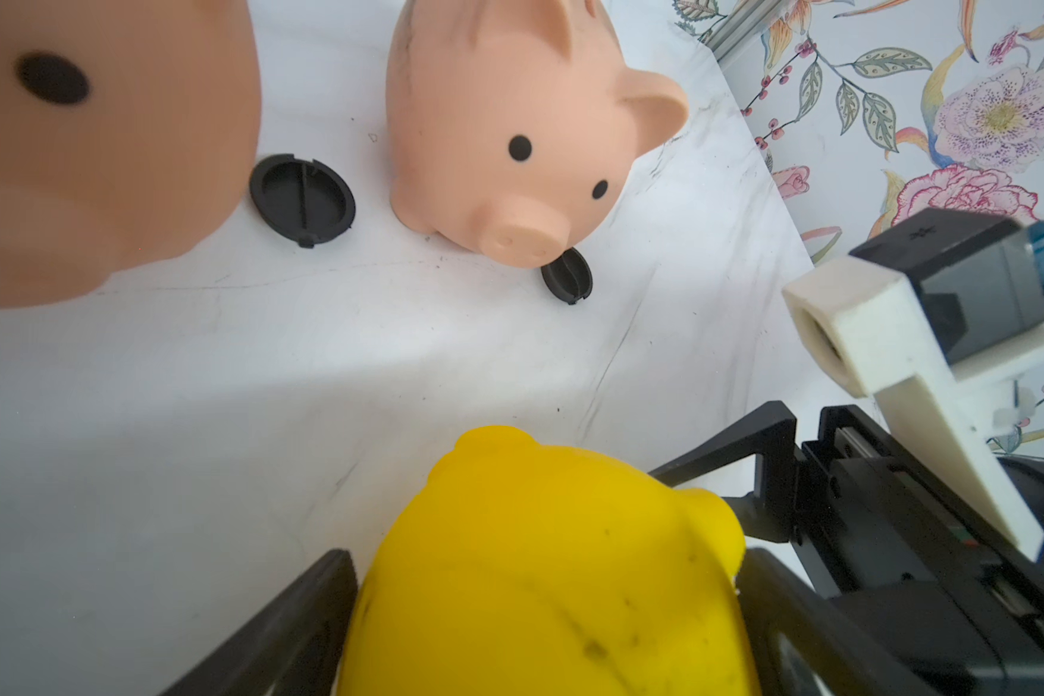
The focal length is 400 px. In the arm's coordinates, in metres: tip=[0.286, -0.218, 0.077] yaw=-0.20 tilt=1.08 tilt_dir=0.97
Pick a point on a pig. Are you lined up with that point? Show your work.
Pig: at (122, 85)
Where the gripper would land, going straight down: (548, 574)
Gap right in the image ≈ -0.098 m
Gap up in the image ≈ 0.069 m
Image right, in the arm's axes = (cos(yaw), sin(yaw)) = (cos(-0.20), sin(-0.20)) = (0.980, -0.199)
Image up, in the arm's axes = (-sin(yaw), cos(yaw)) = (0.199, 0.980)
Move = gap right × image right + gap up × image up = -0.098 × (0.980, -0.199) + 0.069 × (0.199, 0.980) = (-0.082, 0.087) m
Target = tip + move = (0.286, -0.218) + (-0.082, 0.087) = (0.204, -0.131) m
Distance to move = √((-0.082)² + 0.087²) = 0.120 m
Lined up (within 0.02 m)? 0.120 ≥ 0.02, so no
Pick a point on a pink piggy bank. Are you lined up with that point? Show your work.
Pink piggy bank: at (523, 115)
Where the gripper would land, going straight down: (548, 574)
Gap right in the image ≈ -0.022 m
Gap up in the image ≈ 0.121 m
Image right, in the arm's axes = (cos(yaw), sin(yaw)) = (cos(-0.20), sin(-0.20)) = (0.980, -0.199)
Image up, in the arm's axes = (-sin(yaw), cos(yaw)) = (0.199, 0.980)
Move = gap right × image right + gap up × image up = -0.022 × (0.980, -0.199) + 0.121 × (0.199, 0.980) = (0.003, 0.123) m
Target = tip + move = (0.286, -0.218) + (0.003, 0.123) = (0.289, -0.095) m
Distance to move = √(0.003² + 0.123²) = 0.123 m
Lined up (within 0.02 m)? 0.123 ≥ 0.02, so no
